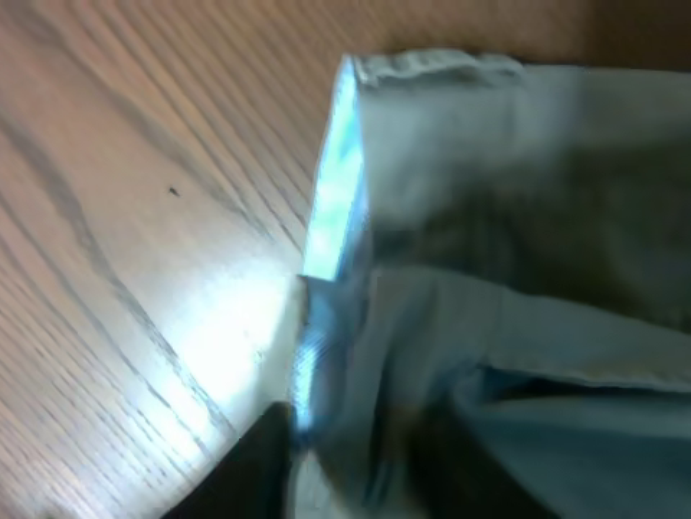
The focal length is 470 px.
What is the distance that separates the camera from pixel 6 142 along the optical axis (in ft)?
0.652

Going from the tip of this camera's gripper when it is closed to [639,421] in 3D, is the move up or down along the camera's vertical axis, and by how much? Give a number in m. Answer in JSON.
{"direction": "down", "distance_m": 0.027}

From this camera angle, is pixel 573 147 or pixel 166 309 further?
pixel 166 309

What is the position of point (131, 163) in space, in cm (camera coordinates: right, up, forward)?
(-8.8, 3.9, 19.4)

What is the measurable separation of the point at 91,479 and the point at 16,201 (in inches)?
5.16

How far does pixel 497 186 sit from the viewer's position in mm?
180

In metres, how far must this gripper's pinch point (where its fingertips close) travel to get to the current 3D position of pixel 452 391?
0.072

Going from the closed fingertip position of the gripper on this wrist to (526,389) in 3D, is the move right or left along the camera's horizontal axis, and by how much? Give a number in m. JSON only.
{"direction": "right", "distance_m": 0.063}

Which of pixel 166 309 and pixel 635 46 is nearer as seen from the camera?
pixel 635 46

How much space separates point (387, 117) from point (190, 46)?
8.2 centimetres

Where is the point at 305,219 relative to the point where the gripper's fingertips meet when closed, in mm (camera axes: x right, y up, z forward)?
(-17, 50, 94)

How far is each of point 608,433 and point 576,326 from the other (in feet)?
0.138

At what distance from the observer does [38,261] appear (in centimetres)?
20.6

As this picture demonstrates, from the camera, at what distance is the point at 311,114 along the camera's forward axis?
0.598 ft

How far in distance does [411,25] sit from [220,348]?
15.0 centimetres

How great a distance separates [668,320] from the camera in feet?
0.592

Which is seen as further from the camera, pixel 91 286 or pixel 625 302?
pixel 91 286

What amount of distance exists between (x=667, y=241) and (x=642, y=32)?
7.8 cm

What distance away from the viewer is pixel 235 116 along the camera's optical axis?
0.186 metres

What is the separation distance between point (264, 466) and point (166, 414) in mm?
162

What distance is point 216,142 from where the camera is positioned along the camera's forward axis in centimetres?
18.8

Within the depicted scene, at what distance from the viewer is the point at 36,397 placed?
0.710 ft

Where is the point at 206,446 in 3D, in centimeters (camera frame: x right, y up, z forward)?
(-6.2, -8.4, 21.0)

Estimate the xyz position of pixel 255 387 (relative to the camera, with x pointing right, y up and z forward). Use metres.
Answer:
(-0.039, -0.055, 0.203)

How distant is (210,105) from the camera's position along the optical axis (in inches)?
7.34
